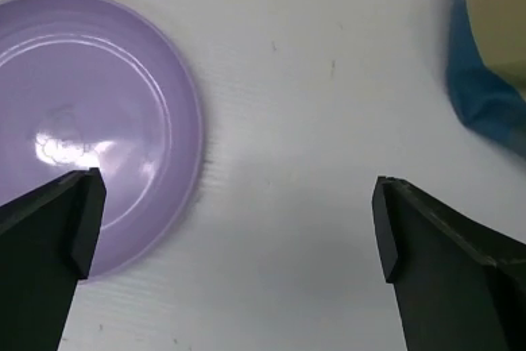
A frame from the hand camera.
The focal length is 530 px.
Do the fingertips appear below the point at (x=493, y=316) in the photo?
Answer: no
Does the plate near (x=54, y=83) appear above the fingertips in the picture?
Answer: yes
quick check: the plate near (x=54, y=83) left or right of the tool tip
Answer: left
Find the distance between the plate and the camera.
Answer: 375 mm
